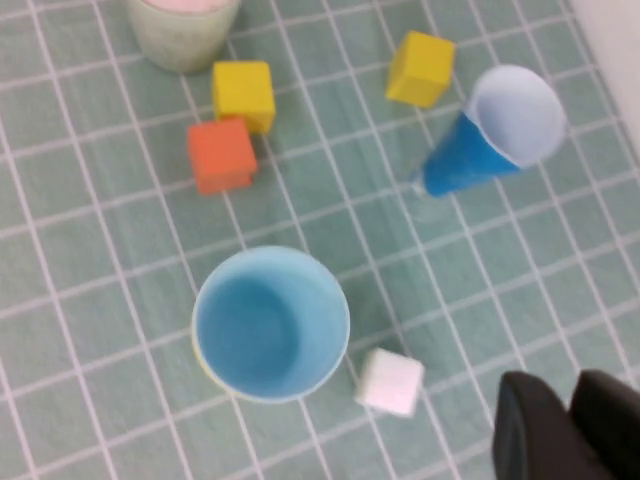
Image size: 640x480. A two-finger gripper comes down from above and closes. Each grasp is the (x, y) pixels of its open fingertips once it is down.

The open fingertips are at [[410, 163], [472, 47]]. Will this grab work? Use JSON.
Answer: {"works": false, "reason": "slips"}

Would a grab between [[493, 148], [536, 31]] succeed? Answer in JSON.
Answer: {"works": false, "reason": "slips"}

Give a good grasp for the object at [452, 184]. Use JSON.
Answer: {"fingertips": [[451, 79], [534, 185]]}

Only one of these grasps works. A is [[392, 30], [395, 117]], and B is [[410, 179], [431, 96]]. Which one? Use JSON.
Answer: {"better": "A", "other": "finger_hits_object"}

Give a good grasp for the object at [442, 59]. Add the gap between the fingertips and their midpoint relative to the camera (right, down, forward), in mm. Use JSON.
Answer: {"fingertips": [[377, 68], [449, 86]], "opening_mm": 59, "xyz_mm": [77, -131, 463]}

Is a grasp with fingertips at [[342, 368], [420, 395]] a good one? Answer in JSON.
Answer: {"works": true}

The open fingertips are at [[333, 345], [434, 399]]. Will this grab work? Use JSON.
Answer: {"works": false, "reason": "blocked"}

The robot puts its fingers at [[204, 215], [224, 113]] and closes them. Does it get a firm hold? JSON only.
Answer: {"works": false, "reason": "blocked"}

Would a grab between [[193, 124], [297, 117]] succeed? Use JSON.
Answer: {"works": false, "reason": "slips"}

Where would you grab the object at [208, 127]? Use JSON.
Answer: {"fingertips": [[176, 170], [259, 154]]}

